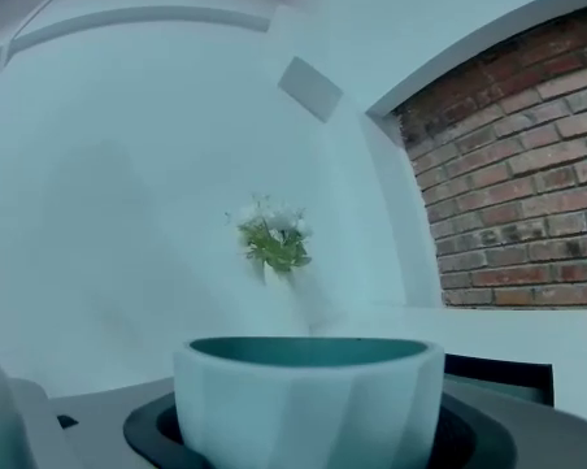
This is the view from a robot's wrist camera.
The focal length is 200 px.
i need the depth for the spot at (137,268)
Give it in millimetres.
It's roughly 362 millimetres from the lens.
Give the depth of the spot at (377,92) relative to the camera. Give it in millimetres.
The spot at (377,92) sits about 551 millimetres away.
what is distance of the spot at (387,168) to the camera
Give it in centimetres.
It's about 57 centimetres away.
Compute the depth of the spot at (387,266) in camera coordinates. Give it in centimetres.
I'd estimate 52 centimetres.
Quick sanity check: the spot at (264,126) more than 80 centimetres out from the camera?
No.
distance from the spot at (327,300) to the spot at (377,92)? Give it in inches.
approx 27 inches
